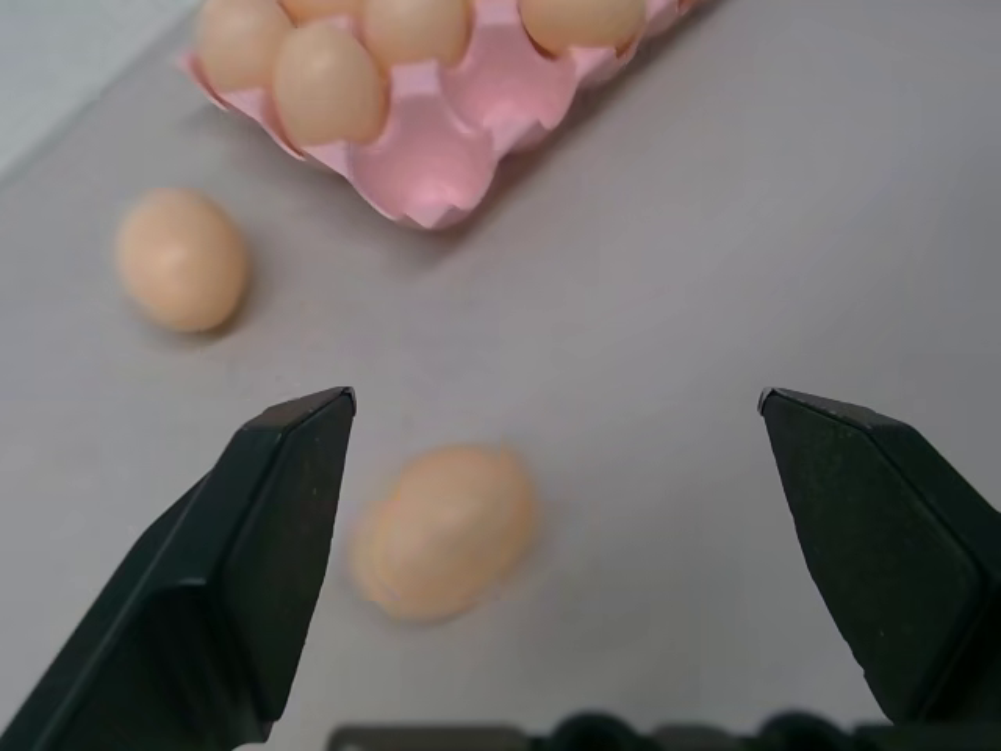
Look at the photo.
Not the length, the width: how wide is the egg seen at (457, 523)? I need it in centimetres.
3.3 centimetres

Need to know how long the egg seen at (457, 523) is before moving on. I need it in centimetres.
4.8 centimetres

